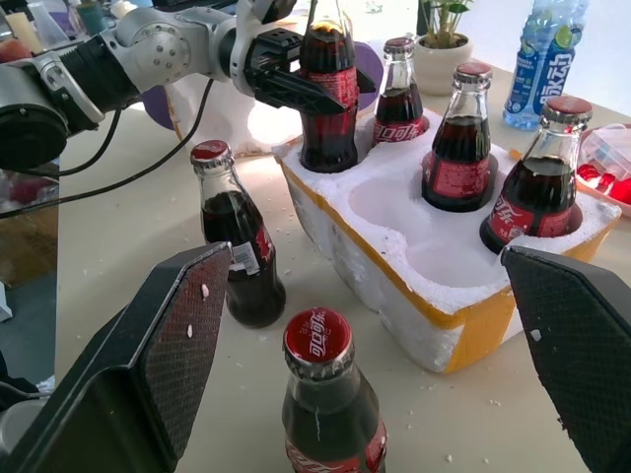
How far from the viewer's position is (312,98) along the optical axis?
318 mm

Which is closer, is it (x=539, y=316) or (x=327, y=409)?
(x=539, y=316)

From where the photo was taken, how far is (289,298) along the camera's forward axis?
389mm

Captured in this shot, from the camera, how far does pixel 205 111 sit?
52.8 cm

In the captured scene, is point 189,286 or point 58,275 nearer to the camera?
point 189,286

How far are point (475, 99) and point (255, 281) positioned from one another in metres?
0.22

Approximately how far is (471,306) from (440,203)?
12.5 centimetres

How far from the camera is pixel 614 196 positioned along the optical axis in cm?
42.2

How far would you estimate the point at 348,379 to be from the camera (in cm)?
16.9

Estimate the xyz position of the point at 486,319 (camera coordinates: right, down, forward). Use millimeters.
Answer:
(121, 58, 265)

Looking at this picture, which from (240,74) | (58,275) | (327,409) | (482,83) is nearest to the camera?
(327,409)

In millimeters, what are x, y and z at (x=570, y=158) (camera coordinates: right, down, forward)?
(174, -52, 256)

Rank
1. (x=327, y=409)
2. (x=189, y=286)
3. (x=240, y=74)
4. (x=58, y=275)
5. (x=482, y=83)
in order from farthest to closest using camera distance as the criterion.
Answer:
(x=58, y=275) → (x=240, y=74) → (x=482, y=83) → (x=327, y=409) → (x=189, y=286)

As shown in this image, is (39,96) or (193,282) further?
(39,96)

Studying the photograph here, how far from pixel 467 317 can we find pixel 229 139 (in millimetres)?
423

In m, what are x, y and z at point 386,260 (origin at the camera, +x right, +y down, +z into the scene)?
(0.054, 0.017, 0.273)

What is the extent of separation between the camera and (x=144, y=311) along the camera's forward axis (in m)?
0.06

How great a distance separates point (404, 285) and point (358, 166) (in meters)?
0.15

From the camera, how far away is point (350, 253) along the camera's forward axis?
0.33 meters

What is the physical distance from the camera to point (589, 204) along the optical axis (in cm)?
29.1

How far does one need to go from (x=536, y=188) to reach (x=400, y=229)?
0.11 metres

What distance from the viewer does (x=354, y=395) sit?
0.18m

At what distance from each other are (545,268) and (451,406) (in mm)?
252
